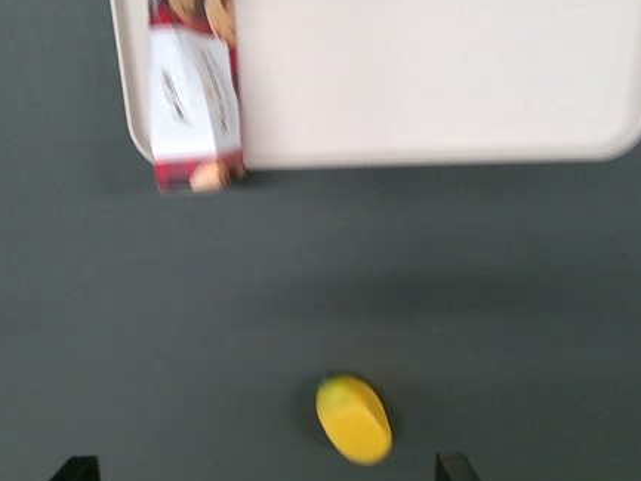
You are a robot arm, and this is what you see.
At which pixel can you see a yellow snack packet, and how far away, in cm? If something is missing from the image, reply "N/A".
N/A
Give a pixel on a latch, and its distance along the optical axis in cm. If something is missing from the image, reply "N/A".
N/A
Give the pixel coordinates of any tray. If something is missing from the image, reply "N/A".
(449, 30)
